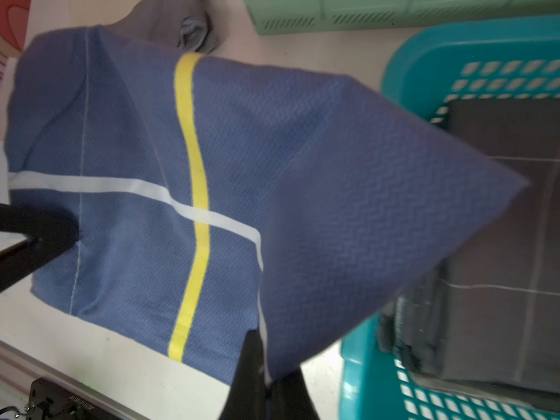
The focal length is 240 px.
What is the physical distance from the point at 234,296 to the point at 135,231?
2.88 inches

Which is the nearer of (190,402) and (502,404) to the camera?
(502,404)

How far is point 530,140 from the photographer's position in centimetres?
17.0

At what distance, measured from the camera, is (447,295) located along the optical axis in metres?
0.18

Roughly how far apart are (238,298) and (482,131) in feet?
0.68

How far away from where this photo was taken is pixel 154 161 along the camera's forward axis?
0.14 m

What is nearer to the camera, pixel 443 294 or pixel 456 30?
pixel 456 30

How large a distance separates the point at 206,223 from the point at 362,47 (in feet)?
0.84

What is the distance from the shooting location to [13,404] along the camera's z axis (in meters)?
0.37

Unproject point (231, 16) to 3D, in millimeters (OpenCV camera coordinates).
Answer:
(-64, -235, 307)

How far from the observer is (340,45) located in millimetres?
271

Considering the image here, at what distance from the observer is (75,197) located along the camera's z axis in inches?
5.36

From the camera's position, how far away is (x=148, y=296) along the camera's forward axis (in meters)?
0.15

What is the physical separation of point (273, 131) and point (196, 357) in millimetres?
136

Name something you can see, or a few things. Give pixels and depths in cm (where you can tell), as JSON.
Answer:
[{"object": "pillowcase", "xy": [275, 174]}, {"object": "folded cloth", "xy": [537, 218], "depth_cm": 16.8}]

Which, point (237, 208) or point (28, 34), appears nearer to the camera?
point (237, 208)

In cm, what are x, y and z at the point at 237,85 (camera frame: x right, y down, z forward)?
(-1.5, -4.1, 8.3)

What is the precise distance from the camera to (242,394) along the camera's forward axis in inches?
2.48
